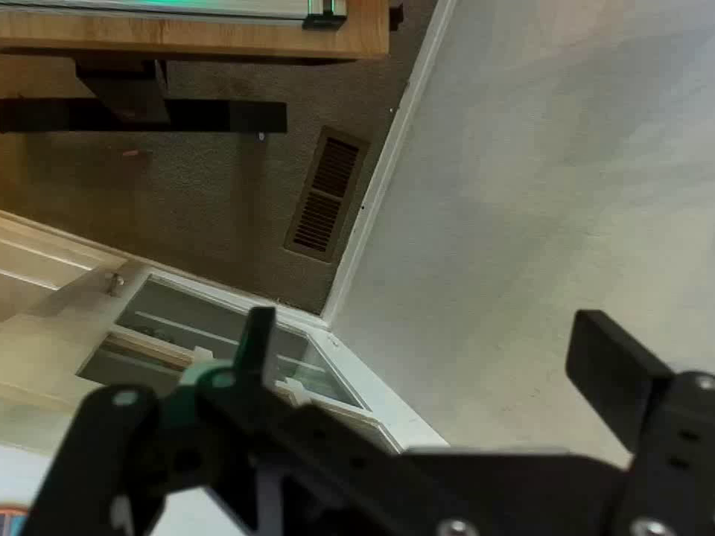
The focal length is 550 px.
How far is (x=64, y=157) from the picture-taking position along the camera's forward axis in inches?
44.15

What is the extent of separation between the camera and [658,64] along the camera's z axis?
22.55 inches

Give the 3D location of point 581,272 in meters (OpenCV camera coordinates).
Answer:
(0.230, 0.004, 0.585)

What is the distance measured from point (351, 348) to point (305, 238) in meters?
0.353

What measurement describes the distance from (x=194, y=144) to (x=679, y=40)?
0.929 meters

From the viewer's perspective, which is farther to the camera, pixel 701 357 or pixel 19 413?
pixel 701 357

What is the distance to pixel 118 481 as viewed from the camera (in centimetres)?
8.3

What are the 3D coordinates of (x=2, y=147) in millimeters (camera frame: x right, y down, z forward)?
(-737, -250, 1086)

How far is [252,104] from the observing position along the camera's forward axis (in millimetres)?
1134

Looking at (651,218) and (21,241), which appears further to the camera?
(21,241)

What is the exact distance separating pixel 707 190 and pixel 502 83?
0.446m

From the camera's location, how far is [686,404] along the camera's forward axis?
0.363 feet

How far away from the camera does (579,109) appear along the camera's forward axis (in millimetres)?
668

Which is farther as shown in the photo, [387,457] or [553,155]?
[553,155]

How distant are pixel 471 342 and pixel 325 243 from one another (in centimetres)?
66.5

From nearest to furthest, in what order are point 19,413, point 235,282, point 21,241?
point 19,413, point 21,241, point 235,282

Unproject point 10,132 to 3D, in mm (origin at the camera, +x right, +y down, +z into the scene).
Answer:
(-674, -264, 1017)

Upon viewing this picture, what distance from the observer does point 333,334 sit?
45.87 inches

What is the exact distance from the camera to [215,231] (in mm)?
1246

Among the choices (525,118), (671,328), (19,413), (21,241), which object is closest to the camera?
(19,413)

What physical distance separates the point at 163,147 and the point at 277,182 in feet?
0.867

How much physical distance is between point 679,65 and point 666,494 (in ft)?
1.915

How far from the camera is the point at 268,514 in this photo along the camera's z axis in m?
0.097
